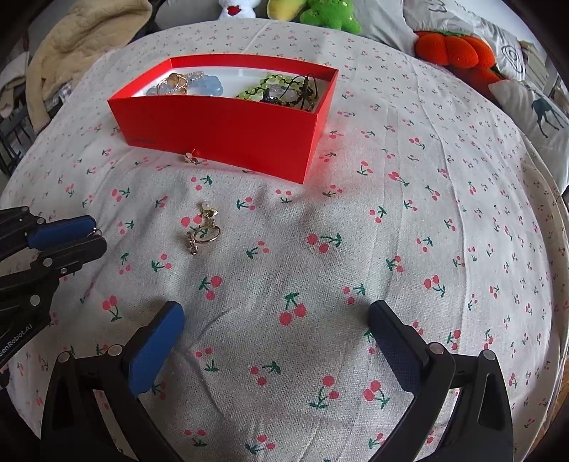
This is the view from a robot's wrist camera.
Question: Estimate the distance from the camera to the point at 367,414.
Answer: Close to 7.5 cm.

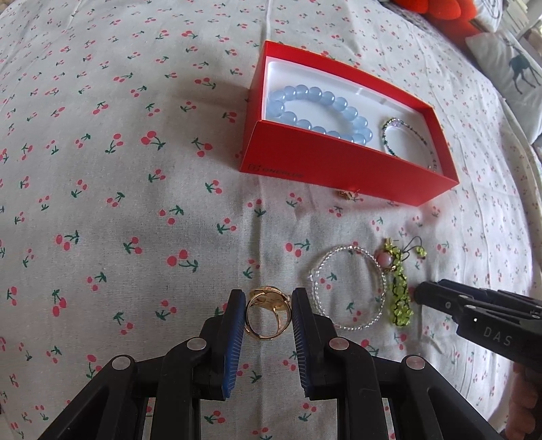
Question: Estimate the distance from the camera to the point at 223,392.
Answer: Close to 6.4 cm.

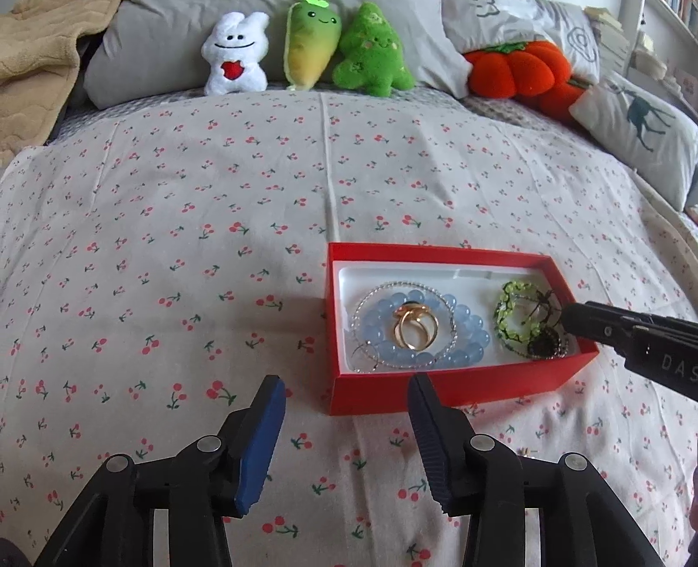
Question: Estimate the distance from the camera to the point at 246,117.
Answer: Close to 36.1 cm.

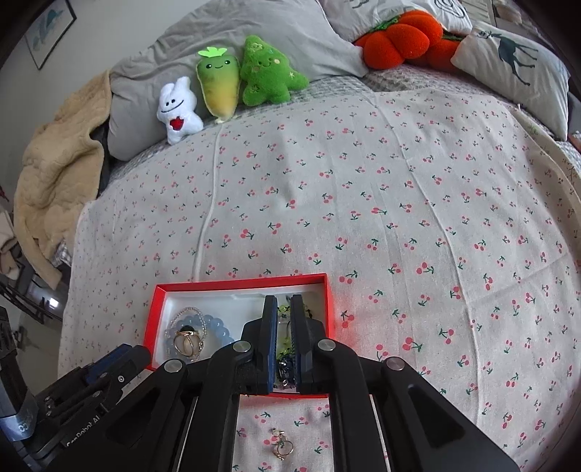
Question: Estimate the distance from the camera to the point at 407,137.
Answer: Close to 27.5 cm.

